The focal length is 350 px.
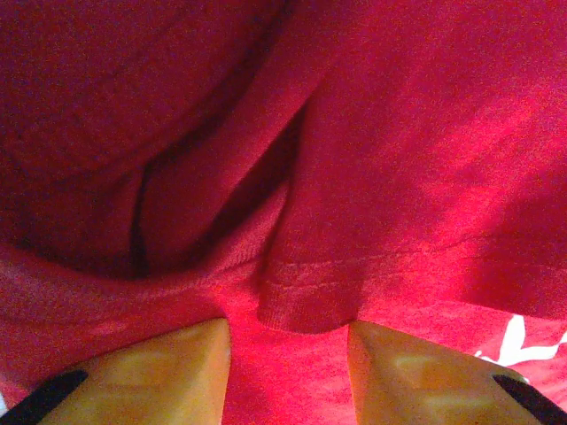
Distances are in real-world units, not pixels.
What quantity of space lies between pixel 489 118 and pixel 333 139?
38mm

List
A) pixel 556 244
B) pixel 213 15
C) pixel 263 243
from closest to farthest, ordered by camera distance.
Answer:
pixel 213 15 < pixel 263 243 < pixel 556 244

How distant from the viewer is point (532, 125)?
8.2 centimetres

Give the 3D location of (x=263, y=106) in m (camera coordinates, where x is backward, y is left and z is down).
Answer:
(-0.060, 0.003, -0.018)

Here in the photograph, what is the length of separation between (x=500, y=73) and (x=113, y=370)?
9.9cm

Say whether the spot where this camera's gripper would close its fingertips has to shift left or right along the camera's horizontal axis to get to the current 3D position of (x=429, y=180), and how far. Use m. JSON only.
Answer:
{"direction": "right", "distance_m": 0.033}

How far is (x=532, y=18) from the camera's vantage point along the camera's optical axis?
0.222 ft

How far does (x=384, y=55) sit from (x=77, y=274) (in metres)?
0.069

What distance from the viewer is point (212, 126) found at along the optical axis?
62 mm

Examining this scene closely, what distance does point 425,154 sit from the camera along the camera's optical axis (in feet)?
0.257

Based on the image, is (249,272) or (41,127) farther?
(249,272)

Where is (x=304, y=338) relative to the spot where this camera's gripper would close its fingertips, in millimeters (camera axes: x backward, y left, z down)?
(-9, -5, 3)

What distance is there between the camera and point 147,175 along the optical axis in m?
0.066

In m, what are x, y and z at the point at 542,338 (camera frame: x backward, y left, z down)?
(-0.144, -0.109, 0.053)

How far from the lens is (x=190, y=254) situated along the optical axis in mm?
72

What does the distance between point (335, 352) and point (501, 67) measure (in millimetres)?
89

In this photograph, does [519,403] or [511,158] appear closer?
[519,403]

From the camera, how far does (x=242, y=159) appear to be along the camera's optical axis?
0.063m

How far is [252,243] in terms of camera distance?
0.246ft

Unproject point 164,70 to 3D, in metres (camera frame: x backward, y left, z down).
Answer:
(-0.055, 0.019, -0.023)

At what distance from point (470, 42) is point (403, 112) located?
0.018m

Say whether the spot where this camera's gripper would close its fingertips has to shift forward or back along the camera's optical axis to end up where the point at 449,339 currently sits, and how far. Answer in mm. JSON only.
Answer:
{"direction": "forward", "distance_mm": 27}

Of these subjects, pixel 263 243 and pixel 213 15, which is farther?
pixel 263 243

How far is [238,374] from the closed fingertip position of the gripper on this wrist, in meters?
0.022

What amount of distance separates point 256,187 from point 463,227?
0.059 m

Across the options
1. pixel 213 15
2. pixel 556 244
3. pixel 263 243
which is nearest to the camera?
pixel 213 15

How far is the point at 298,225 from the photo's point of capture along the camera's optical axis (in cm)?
7.7
